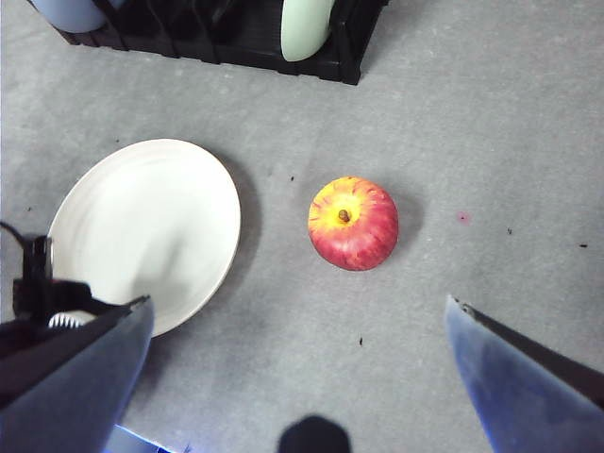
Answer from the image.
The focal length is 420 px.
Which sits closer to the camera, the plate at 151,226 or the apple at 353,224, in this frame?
apple

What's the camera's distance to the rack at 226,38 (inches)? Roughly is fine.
19

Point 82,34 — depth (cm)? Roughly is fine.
53

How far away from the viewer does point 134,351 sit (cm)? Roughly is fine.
11

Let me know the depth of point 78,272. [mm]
426

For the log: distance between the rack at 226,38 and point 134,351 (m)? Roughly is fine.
0.44

